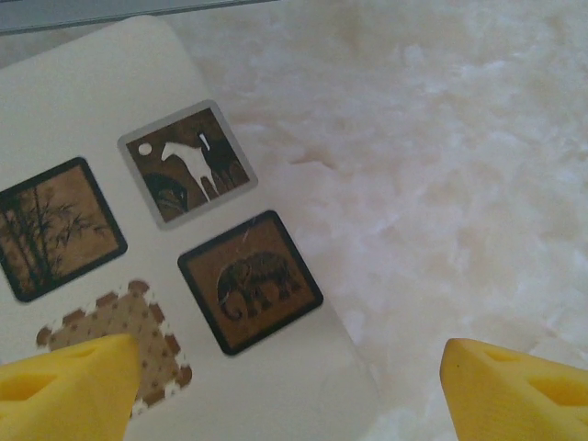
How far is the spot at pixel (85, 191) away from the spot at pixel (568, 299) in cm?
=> Somewhere around 27.3 centimeters.
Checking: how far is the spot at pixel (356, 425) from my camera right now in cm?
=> 12.1 centimeters.
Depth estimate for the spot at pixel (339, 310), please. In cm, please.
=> The camera is 21.1 centimeters from the spot at pixel (339, 310).
